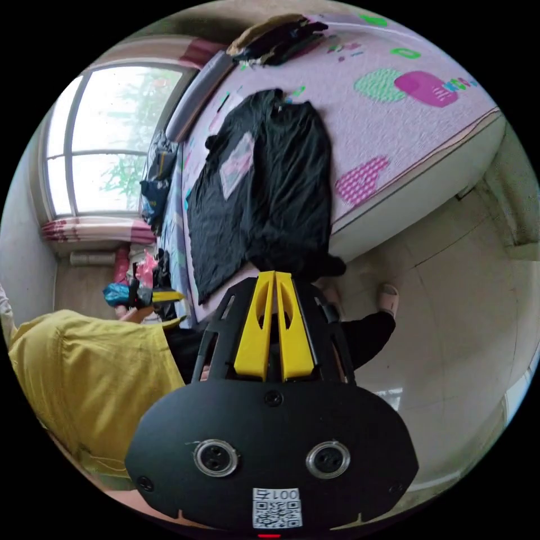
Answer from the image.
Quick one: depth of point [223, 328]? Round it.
7 cm
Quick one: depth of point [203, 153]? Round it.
66 cm
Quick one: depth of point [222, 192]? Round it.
46 cm
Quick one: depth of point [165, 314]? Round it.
84 cm
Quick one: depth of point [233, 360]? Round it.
6 cm
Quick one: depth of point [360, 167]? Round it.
18 cm
